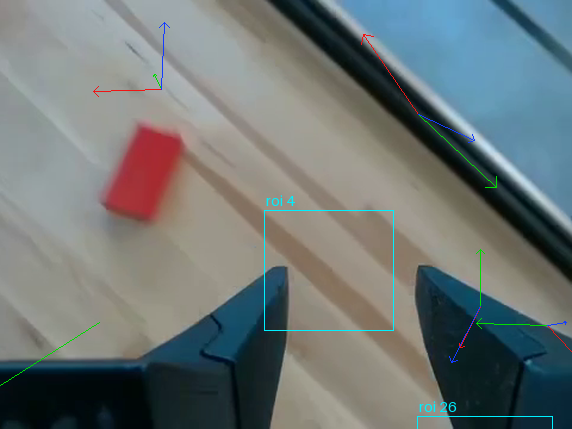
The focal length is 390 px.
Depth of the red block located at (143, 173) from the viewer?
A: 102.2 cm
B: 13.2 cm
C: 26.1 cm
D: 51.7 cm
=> C
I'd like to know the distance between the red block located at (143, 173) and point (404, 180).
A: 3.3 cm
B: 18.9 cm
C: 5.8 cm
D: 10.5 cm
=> B
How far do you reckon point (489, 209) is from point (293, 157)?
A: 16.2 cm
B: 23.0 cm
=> A
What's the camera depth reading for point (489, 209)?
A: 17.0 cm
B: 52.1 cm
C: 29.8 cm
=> C
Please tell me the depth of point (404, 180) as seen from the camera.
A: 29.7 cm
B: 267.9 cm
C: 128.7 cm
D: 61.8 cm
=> A
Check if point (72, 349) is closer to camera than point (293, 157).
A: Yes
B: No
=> A
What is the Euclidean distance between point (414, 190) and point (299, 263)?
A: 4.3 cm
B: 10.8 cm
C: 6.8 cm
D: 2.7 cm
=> B
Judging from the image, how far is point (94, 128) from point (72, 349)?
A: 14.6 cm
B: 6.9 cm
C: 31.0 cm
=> A
